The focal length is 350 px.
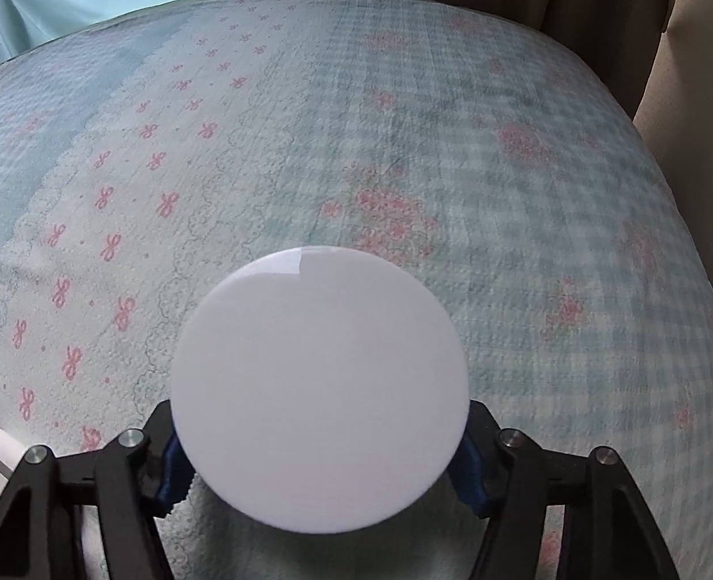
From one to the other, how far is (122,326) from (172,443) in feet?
0.275

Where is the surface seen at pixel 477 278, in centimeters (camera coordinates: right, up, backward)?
(5.3, 0.5, -14.6)

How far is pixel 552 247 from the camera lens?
15.7 cm

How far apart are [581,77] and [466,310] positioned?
0.363 meters

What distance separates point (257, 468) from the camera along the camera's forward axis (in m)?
0.064

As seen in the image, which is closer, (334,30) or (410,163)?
(410,163)

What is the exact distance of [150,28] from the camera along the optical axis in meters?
0.291

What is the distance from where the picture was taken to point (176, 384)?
70mm

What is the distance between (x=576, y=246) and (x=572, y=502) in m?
0.135

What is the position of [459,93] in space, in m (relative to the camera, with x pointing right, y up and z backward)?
(0.079, 0.142, -0.220)

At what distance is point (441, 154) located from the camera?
184 millimetres

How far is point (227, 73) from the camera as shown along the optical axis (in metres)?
0.224

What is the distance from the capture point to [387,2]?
303mm

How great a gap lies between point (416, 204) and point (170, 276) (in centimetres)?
11.9

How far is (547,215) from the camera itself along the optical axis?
0.167m

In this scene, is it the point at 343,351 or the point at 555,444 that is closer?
the point at 343,351

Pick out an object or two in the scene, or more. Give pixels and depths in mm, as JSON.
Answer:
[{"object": "jar", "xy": [320, 391], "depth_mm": 73}]

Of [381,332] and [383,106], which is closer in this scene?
[381,332]
